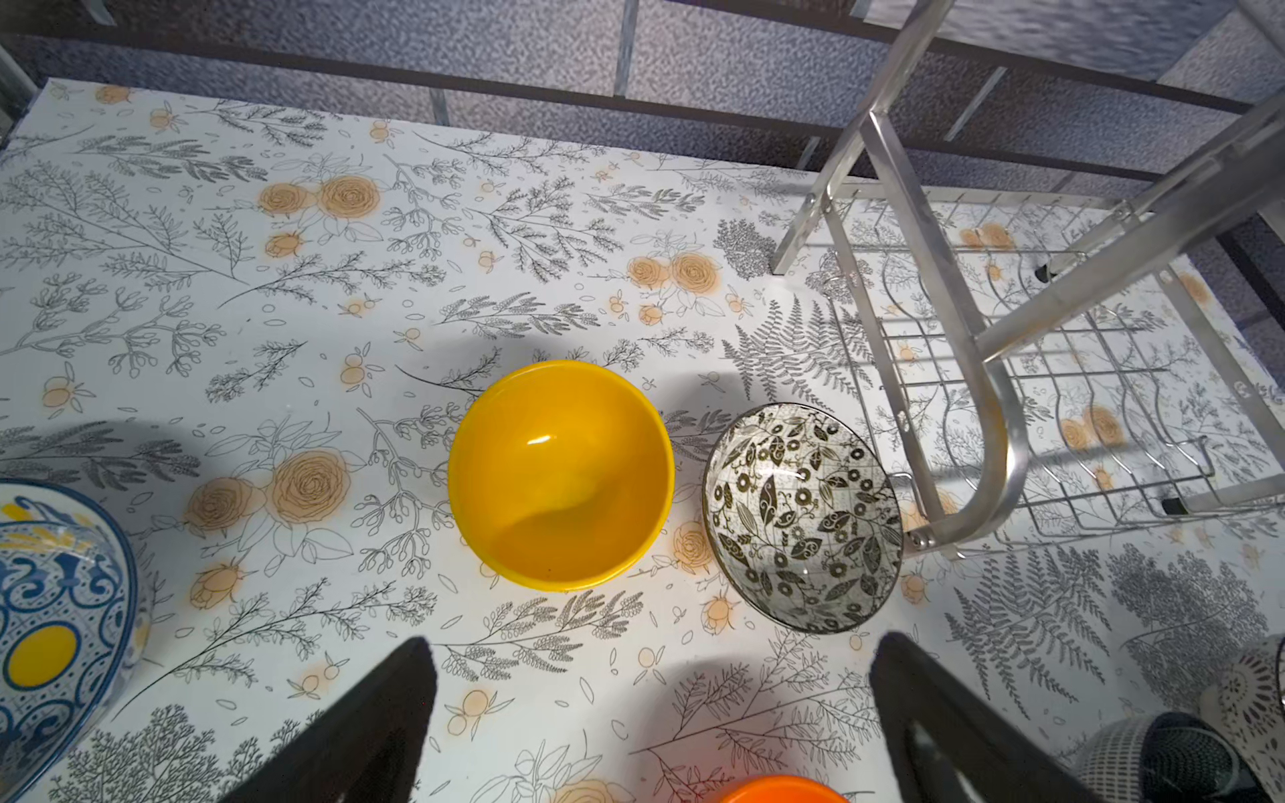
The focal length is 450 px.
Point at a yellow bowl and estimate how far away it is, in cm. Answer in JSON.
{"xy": [559, 473], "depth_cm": 26.8}
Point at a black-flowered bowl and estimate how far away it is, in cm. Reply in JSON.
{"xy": [801, 518], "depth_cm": 29.4}
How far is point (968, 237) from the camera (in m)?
0.476
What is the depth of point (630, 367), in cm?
32.6
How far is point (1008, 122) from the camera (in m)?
0.480
